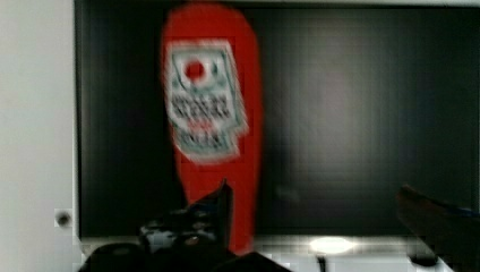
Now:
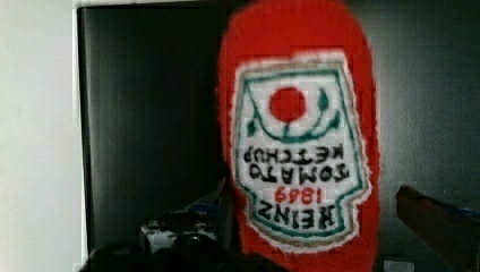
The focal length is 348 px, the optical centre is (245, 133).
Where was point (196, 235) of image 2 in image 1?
on the gripper
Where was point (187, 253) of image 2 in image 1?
on the gripper
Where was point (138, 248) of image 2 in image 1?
on the gripper
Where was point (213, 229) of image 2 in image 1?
on the gripper
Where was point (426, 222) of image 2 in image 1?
on the gripper
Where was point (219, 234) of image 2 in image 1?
on the gripper
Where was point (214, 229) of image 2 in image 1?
on the gripper
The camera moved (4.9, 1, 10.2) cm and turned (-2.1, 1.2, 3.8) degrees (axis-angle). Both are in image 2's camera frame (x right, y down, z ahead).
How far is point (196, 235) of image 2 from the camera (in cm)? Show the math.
Same point in image 1: it moves with the camera, so can't triangulate
Depth by eye ≈ 10.4 cm
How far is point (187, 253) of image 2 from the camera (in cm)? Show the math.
Same point in image 1: it moves with the camera, so can't triangulate
Depth by eye ≈ 9.7 cm
